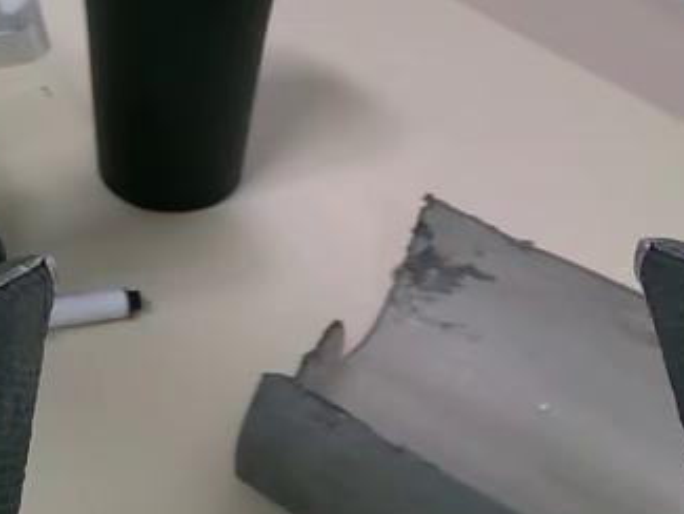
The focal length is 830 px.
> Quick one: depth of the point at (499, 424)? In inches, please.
10.2
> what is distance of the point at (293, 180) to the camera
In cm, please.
35.1
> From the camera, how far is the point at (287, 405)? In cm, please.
20.8
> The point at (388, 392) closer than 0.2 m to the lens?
No.
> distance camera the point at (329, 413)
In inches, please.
8.1
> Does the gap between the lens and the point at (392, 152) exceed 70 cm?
No.
